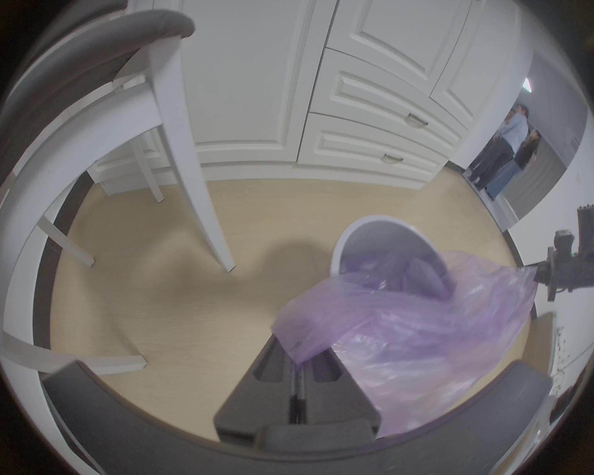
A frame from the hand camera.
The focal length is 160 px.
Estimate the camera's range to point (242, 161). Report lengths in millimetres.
491
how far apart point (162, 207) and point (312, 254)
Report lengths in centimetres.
51.7
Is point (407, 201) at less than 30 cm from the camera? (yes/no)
no
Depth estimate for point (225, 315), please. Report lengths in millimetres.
327
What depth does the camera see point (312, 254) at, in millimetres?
454
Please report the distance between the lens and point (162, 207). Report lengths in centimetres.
43.8
